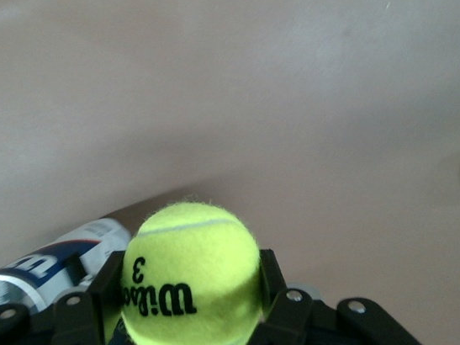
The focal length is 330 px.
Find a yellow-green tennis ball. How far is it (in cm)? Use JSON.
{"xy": [192, 282], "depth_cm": 11.7}
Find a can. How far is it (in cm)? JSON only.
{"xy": [37, 278], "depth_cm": 25.5}
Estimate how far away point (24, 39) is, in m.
0.42
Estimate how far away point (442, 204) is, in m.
0.43
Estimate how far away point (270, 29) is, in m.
0.41
